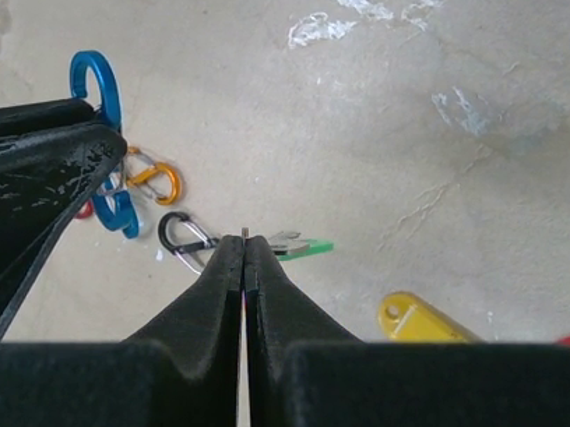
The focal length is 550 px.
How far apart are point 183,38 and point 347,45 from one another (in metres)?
0.094

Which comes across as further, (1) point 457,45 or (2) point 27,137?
(1) point 457,45

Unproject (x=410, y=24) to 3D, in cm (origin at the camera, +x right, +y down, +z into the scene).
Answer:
(5.1, -7.8, 22.6)

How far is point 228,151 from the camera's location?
28.0cm

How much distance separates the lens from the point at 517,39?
207 mm

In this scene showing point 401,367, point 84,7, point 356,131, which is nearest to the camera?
point 401,367

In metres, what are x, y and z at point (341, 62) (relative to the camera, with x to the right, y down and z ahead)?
(0.025, -0.067, 0.243)

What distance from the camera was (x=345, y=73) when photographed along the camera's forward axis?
242mm

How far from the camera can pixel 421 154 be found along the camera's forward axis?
0.232 m

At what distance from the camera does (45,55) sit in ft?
1.123

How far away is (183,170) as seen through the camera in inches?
11.66

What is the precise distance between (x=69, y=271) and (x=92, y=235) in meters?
0.037

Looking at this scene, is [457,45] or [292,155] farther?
[292,155]

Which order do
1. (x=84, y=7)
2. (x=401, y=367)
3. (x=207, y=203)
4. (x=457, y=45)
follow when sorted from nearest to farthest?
1. (x=401, y=367)
2. (x=457, y=45)
3. (x=207, y=203)
4. (x=84, y=7)

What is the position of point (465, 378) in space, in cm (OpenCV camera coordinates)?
(1.1, 1.0, 3.4)

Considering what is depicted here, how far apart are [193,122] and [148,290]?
105mm

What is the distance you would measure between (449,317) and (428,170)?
0.062 metres

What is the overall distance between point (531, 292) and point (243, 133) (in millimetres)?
146

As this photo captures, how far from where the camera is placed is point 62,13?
1.081ft

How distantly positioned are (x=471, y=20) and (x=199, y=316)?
17.7 cm

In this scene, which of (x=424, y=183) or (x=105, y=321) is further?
(x=105, y=321)

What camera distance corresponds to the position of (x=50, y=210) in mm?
137

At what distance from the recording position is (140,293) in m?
0.326
